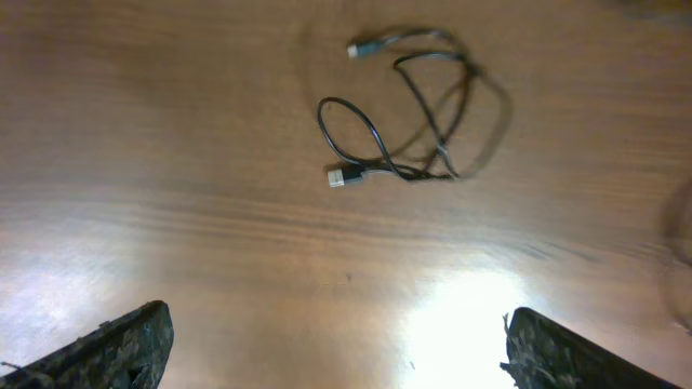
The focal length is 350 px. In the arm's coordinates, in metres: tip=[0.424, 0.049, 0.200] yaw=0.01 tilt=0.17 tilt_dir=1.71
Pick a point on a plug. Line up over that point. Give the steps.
Plug: pixel (344, 176)
Spot straight below the gripper: (350, 170)
Gap right in the image ≈ -0.005 m
Gap up in the image ≈ -0.006 m
Image right, in the arm's axes = (cos(yaw), sin(yaw)) = (cos(0.01), sin(0.01)) = (1.000, 0.010)
Image up, in the arm's axes = (-sin(yaw), cos(yaw)) = (-0.010, 1.000)
Move = gap right * image right + gap up * image up = -0.005 * (1.000, 0.010) + (-0.006) * (-0.010, 1.000) = (-0.005, -0.006) m
New position = tip + move = (0.424, 0.049) + (-0.005, -0.006) = (0.419, 0.043) m
Length of the move = sqrt((-0.005)^2 + (-0.006)^2) = 0.008 m
Already lined up (within 0.02 m)? 0.008 < 0.02, so yes
